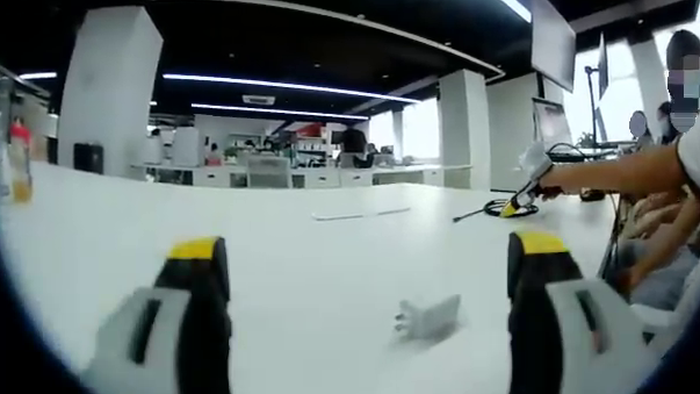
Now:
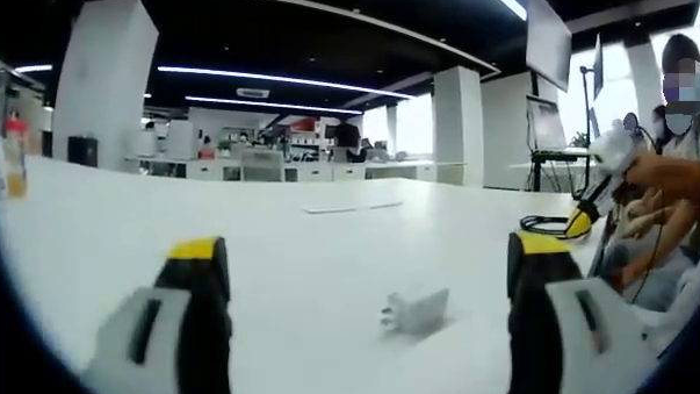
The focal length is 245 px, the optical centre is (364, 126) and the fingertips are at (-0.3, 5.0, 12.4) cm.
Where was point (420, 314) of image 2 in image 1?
[432, 320]
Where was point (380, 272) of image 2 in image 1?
[389, 278]
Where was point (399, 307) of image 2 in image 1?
[412, 313]
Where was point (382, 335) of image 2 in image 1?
[395, 341]
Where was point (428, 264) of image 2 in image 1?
[438, 269]
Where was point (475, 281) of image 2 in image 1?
[484, 286]
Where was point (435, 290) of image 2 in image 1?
[446, 297]
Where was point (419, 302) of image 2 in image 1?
[431, 309]
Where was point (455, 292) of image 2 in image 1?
[465, 298]
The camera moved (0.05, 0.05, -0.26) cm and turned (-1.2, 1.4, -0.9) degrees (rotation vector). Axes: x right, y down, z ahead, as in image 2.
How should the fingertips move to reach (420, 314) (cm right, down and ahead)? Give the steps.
Match in image 1: (432, 320)
Lens distortion: too large to triangulate
Depth ≈ 15.6 cm
Right of the camera ≈ 4.7 cm
Down from the camera ≈ 15.7 cm
From the fingertips = (right, down, depth) − fingertips = (4.7, 15.7, 15.6) − (-0.3, 5.0, 12.4) = (5.0, 10.7, 3.2) cm
Is that point where the fingertips would close? no
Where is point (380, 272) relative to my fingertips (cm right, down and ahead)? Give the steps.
Match in image 1: (389, 278)
Lens distortion: too large to triangulate
Depth ≈ 28.3 cm
Right of the camera ≈ 2.1 cm
Down from the camera ≈ 19.4 cm
From the fingertips = (right, down, depth) − fingertips = (2.1, 19.4, 28.3) − (-0.3, 5.0, 12.4) = (2.4, 14.4, 15.9) cm
Is that point where the fingertips would close? no
